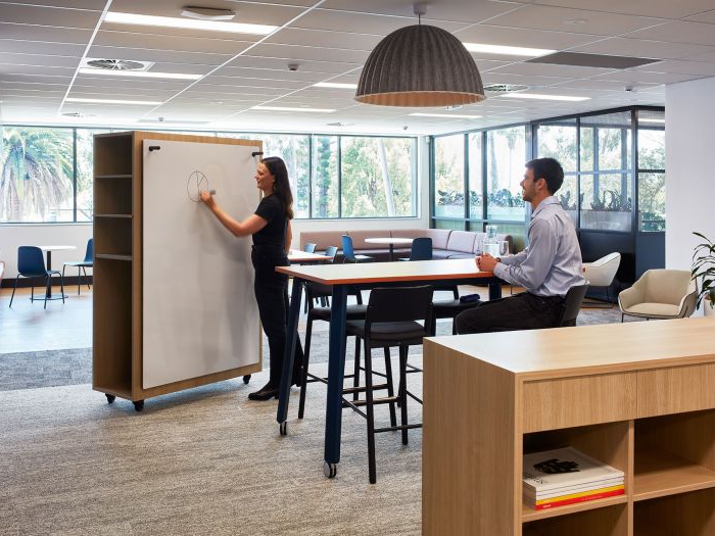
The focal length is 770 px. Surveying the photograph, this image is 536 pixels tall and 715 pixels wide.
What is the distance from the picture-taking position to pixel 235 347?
18.5 feet

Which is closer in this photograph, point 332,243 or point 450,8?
point 450,8

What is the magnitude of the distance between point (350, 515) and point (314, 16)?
3678 millimetres

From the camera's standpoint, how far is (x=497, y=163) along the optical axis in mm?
13685

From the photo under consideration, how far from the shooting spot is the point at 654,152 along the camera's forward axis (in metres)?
10.8

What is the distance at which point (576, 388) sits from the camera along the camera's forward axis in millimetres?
2263

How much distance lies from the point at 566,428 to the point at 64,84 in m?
7.86

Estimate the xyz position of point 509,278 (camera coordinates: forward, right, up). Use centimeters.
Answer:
(431, 84, -6)

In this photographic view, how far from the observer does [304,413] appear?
510 cm

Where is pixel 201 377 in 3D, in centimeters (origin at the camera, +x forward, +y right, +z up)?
(545, -111, -78)

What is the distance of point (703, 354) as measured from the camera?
8.01ft

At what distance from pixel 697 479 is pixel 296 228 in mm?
12596

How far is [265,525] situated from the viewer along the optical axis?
3353 mm

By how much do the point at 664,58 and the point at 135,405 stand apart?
5.69 metres

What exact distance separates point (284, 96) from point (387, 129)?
4767 mm

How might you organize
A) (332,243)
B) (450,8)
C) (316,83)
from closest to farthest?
1. (450,8)
2. (316,83)
3. (332,243)

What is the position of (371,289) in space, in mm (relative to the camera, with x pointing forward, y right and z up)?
(4198, 75, -117)

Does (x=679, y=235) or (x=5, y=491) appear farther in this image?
(x=679, y=235)

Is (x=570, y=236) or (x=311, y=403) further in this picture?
(x=311, y=403)

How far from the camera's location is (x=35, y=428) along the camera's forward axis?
480 cm

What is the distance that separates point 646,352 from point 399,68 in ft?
7.29

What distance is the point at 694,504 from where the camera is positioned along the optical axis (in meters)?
2.63

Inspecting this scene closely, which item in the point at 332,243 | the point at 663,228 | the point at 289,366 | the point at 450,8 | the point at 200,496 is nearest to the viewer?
the point at 200,496
